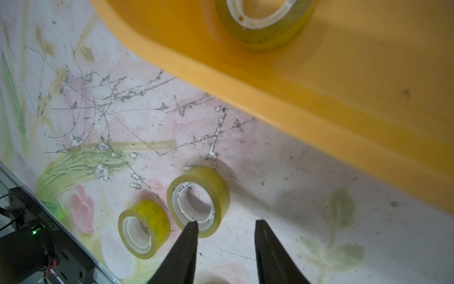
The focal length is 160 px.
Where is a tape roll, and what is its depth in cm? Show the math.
Position in the image: (147, 215)
Endpoints: (123, 243), (166, 216)
Size in the image = sqrt((166 - 123)^2 + (243 - 216)^2) = 51 px
Physical size: about 4.9 cm
Distance = focal length * physical size / size in the image = 160 * 4.9 / 51 = 15.4 cm
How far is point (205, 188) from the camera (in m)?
0.107
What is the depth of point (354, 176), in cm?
8.9
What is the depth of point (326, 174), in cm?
9.4
